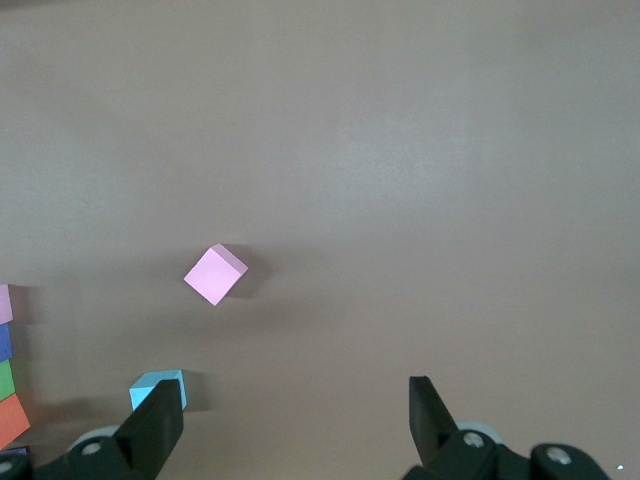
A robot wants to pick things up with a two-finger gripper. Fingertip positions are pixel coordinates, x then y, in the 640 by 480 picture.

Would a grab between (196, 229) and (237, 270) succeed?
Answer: No

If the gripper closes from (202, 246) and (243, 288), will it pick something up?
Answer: Yes

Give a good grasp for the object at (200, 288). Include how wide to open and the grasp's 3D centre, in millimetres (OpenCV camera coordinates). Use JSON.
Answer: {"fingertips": [[198, 255], [239, 290]], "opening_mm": 80, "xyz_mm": [-155, 47, 578]}

